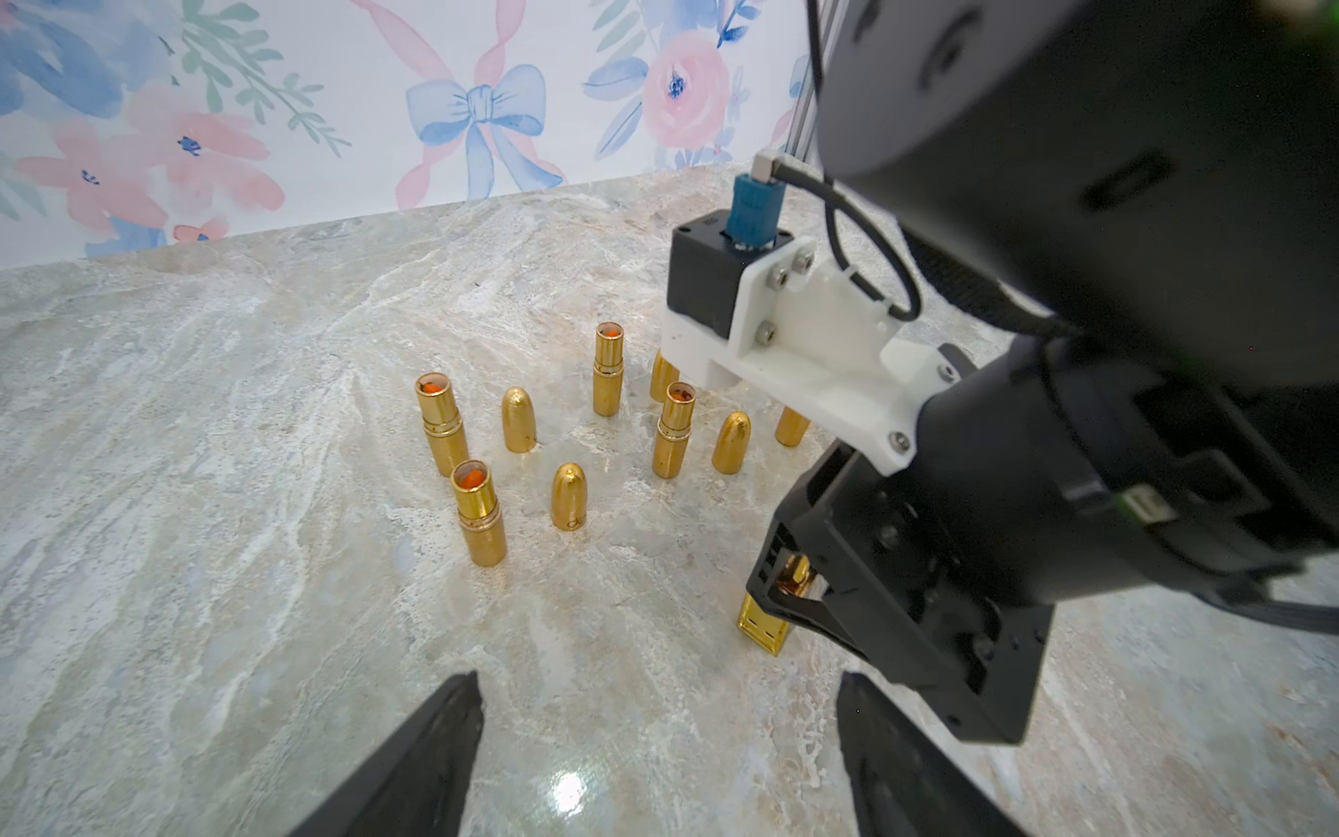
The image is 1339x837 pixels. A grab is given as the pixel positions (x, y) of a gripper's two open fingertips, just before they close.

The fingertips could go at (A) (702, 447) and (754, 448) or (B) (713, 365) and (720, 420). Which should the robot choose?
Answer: A

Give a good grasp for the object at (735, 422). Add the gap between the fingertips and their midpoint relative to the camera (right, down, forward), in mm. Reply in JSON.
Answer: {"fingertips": [[705, 452], [752, 453]], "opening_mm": 31, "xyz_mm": [44, 18, 298]}

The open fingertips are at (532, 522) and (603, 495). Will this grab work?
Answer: Yes

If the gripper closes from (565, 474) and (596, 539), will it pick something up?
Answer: Yes

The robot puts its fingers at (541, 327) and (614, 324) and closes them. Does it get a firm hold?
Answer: No

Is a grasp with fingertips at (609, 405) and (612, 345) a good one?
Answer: Yes

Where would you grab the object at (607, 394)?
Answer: [[578, 370], [637, 375]]

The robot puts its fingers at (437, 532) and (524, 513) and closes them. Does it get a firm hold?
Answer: Yes

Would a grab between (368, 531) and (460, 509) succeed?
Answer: No

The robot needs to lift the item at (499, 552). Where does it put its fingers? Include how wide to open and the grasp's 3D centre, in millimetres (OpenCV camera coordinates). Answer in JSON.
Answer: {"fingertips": [[435, 533], [523, 505]], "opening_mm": 40, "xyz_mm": [-85, 42, 222]}

